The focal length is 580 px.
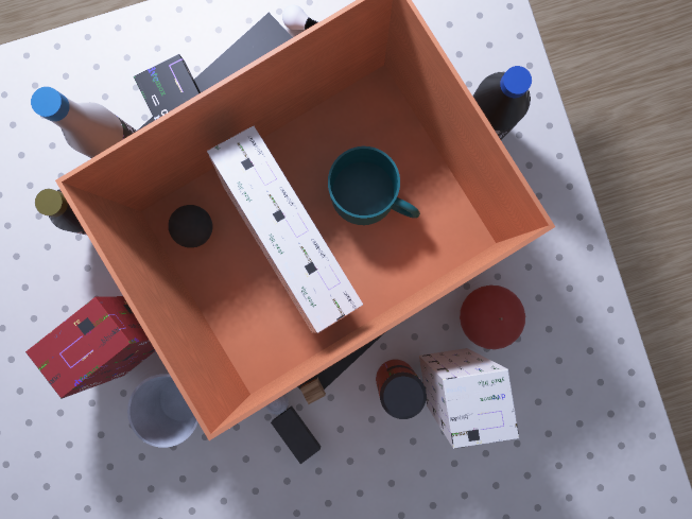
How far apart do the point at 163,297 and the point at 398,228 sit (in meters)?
0.318

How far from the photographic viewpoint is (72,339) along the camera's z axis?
2.053 ft

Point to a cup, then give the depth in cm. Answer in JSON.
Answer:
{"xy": [160, 412], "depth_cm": 78.0}

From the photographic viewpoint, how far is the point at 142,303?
0.601m

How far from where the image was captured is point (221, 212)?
798mm

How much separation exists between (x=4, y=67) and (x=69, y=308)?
35.0 cm

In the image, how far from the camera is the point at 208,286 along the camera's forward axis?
2.603ft

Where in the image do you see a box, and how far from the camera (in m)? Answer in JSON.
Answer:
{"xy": [283, 230], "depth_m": 0.632}

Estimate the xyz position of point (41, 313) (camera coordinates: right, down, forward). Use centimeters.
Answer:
(-41.5, 7.4, 80.0)

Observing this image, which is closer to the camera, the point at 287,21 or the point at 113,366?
the point at 113,366

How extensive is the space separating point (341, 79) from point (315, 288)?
30.0 cm

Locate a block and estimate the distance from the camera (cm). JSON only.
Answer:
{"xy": [312, 391], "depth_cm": 76.7}

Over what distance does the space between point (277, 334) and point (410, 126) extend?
338mm

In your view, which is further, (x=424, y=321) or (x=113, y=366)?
(x=424, y=321)

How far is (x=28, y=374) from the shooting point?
0.796 m

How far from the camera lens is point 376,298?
2.588 ft

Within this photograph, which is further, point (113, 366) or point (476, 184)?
point (476, 184)

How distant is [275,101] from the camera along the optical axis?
705mm

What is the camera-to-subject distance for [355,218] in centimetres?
72.7

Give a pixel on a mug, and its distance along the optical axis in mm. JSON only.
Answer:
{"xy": [366, 187], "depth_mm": 793}

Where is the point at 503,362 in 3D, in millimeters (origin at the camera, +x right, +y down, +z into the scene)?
(214, 140, 787)
